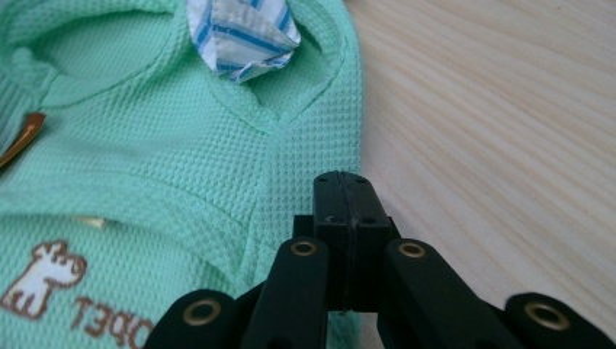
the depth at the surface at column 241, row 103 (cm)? Estimated at 11.4 centimeters.
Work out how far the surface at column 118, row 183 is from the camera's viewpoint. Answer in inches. About 3.7 inches.
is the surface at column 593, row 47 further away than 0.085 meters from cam yes
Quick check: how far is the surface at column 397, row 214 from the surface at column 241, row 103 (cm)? Straight line: 6.9 centimeters.
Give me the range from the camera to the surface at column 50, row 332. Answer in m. Roughly 0.080 meters from the viewpoint.
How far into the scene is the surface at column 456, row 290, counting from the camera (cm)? It's roughly 5.6 centimeters from the lens.
